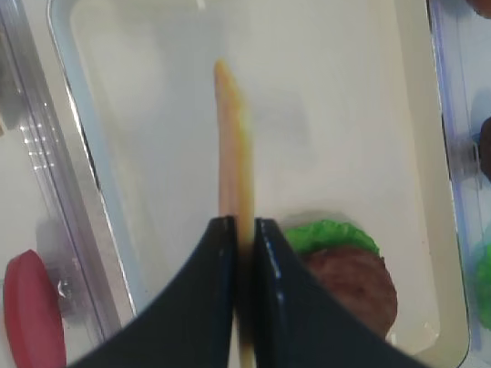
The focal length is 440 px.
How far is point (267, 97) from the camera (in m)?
0.322
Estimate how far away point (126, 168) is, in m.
0.302
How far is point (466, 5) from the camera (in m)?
0.351
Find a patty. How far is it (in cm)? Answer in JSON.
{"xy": [352, 272], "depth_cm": 31.0}
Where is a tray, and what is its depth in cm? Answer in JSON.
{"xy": [317, 21], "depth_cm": 32.6}
